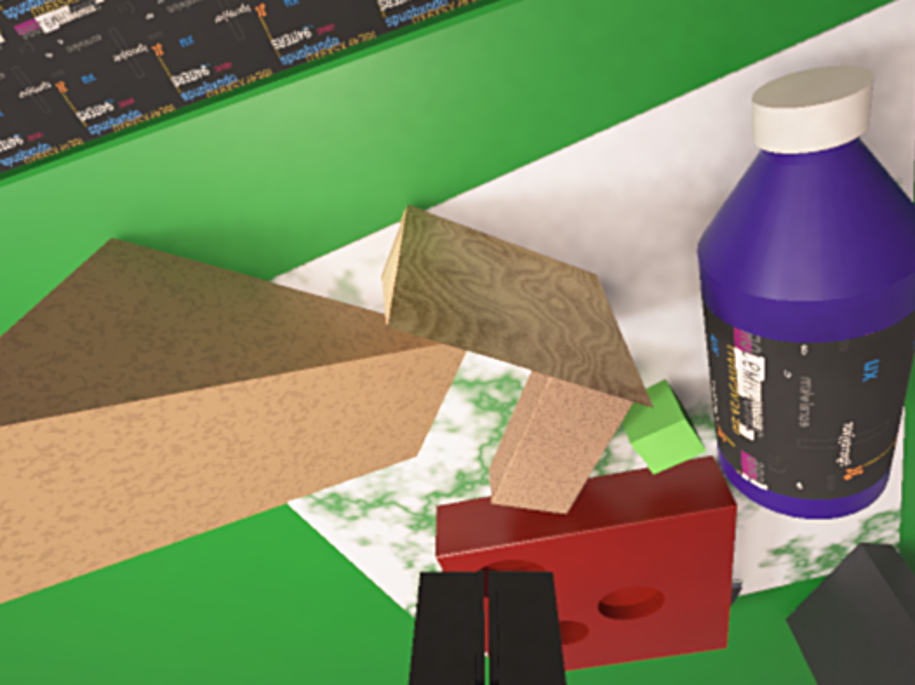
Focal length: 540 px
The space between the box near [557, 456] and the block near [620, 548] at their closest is 0.5 centimetres.
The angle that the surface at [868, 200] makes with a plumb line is 52°.
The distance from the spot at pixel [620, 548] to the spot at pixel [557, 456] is 7.9 centimetres.
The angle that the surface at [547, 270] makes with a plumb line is 0°.
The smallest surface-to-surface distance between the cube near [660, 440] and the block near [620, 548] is 3.1 centimetres.
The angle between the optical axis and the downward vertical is 38°.
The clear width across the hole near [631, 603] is 4.2 centimetres.
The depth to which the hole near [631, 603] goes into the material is 0.9 centimetres.
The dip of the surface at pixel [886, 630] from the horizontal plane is 90°.
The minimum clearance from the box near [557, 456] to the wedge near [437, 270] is 0.5 centimetres.
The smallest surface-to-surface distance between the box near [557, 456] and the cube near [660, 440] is 0.7 centimetres.
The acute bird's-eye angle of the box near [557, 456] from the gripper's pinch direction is 74°.
